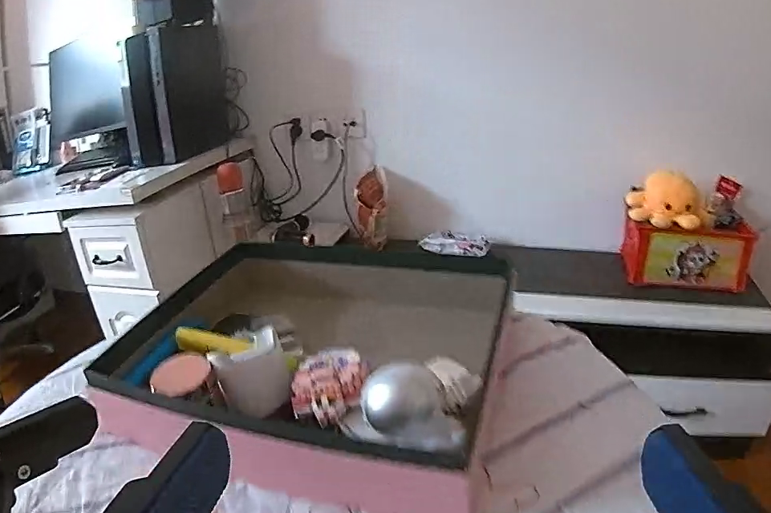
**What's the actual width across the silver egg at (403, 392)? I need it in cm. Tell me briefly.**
The silver egg at (403, 392) is approximately 4.5 centimeters in width.

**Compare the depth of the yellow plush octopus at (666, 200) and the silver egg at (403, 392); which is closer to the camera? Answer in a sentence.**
Of the yellow plush octopus at (666, 200) and the silver egg at (403, 392), nearest the camera position is the silver egg.

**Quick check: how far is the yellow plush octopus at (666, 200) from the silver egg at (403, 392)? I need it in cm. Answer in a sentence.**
The direct distance between the yellow plush octopus at (666, 200) and the silver egg at (403, 392) works out to 100.5 centimeters.

